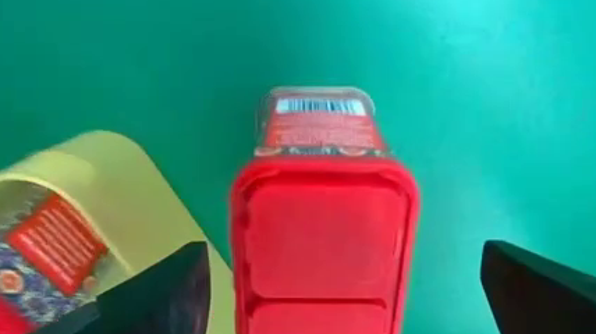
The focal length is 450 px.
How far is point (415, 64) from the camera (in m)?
0.185
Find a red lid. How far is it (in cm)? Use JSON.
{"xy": [323, 209], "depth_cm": 11.6}
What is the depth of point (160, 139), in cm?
19.4
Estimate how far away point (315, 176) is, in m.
0.115
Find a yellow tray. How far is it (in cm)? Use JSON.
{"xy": [98, 169], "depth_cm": 15.4}
